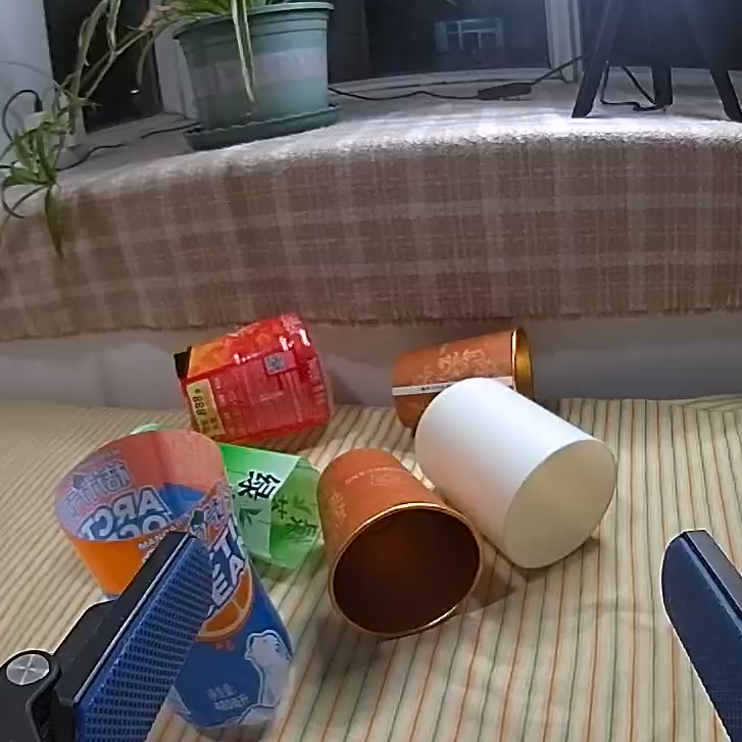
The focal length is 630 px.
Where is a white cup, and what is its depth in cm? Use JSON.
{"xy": [531, 481], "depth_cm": 27.7}
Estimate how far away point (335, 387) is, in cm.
47.5
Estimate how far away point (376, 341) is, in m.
0.46
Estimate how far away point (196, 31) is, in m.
0.45
